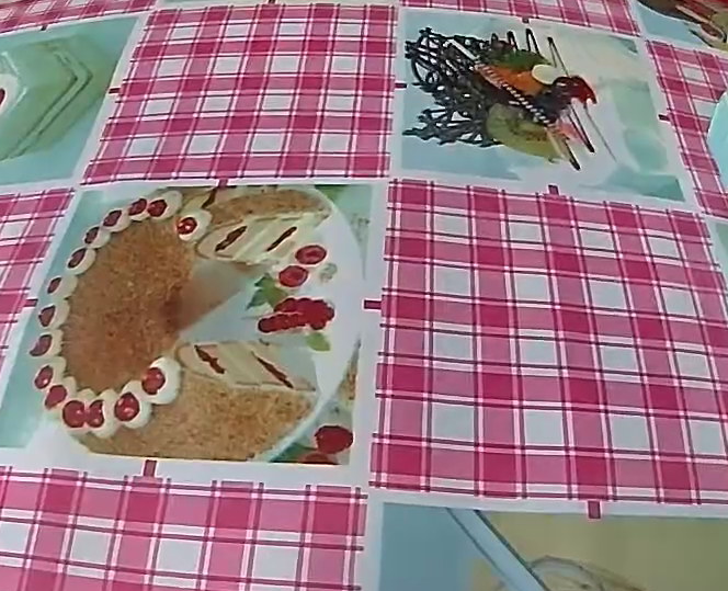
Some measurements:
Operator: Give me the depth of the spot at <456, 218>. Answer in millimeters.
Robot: 240 millimeters
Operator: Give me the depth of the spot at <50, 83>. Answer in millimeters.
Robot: 298 millimeters
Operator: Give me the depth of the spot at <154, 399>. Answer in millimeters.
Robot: 195 millimeters
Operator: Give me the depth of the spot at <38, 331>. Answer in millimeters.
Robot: 212 millimeters
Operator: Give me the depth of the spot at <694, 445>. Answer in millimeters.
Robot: 182 millimeters
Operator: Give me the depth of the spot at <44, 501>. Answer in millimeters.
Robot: 174 millimeters
